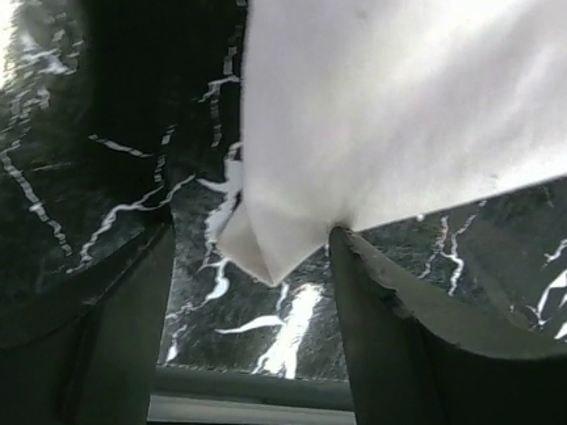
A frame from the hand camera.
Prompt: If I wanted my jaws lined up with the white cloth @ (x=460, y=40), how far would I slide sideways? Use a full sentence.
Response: Compared with the fingertips, the white cloth @ (x=460, y=40) sits off to the side by 2 inches right.

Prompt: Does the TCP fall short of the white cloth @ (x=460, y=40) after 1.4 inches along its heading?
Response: No

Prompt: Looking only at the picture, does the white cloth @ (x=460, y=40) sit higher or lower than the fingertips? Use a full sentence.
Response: The white cloth @ (x=460, y=40) is higher in the picture.

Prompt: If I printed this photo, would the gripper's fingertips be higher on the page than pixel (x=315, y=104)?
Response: No.

